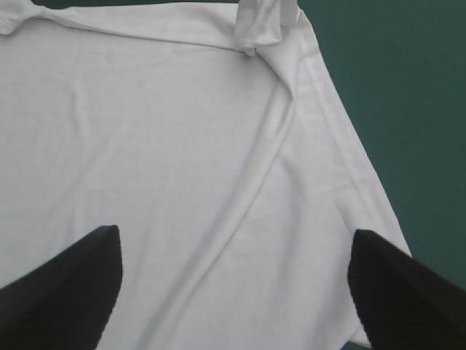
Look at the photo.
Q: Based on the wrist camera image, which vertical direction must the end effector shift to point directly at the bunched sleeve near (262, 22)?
Seen from the hand camera, aiming at the bunched sleeve near (262, 22) calls for a shift up.

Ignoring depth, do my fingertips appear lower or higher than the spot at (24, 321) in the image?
The fingertips are higher in the image.

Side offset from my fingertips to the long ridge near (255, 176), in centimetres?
Compared with the fingertips, the long ridge near (255, 176) sits off to the side by 2.3cm right.

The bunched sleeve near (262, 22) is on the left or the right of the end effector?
Measured against the claw, the bunched sleeve near (262, 22) lies right.

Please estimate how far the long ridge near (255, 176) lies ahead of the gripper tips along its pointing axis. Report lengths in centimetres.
Along where the gripper points, the separation between its tips and the long ridge near (255, 176) is 26.1cm.

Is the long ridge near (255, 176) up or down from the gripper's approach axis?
In the gripper's frame, pointing straight at the long ridge near (255, 176) requires the gripper to move down.

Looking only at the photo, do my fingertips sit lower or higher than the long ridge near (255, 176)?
The fingertips are lower in the photo.

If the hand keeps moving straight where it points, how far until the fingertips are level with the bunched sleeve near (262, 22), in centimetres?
Only counting the approach direction, the bunched sleeve near (262, 22) is forward of the fingertip plane by 30.2cm.

